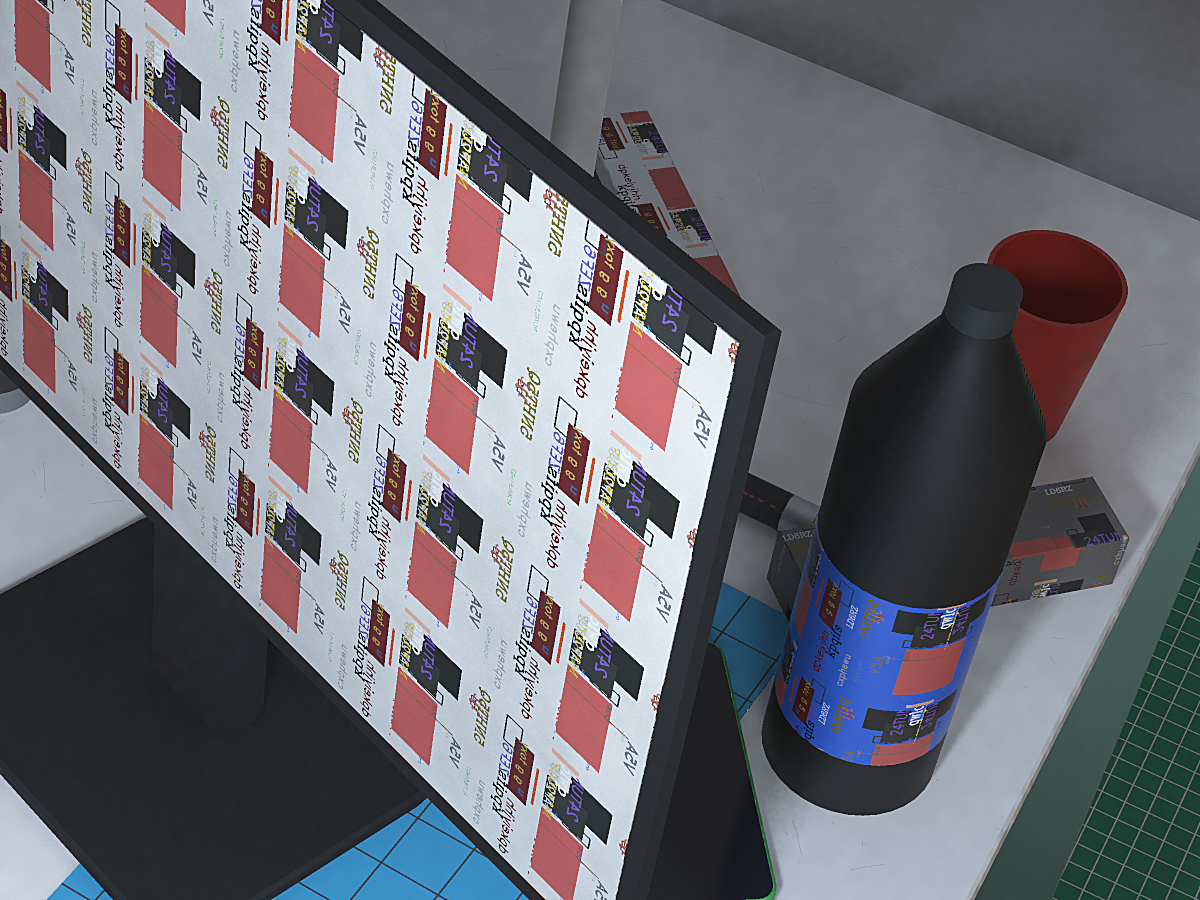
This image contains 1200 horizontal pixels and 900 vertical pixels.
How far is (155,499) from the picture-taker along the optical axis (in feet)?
4.177

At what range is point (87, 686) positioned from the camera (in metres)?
1.370

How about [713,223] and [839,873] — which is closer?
[839,873]

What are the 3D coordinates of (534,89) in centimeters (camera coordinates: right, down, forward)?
(-4.0, -22.0, 174.4)

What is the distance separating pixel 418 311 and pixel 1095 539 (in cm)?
56.3

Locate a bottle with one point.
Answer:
(906, 555)

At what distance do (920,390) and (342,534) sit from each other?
25.6 cm

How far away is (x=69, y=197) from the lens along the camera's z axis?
120.7 centimetres

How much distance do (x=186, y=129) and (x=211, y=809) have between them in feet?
1.208

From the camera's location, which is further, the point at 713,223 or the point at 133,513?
the point at 713,223

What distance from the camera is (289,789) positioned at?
4.408ft

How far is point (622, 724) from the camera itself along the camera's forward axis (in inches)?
41.46

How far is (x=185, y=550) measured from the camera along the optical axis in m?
1.274

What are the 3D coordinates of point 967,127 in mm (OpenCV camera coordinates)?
(228, -200, 1771)

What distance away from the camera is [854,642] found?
4.283 feet

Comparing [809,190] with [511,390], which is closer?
[511,390]

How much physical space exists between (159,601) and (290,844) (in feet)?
0.426

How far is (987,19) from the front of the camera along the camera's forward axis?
1716 millimetres
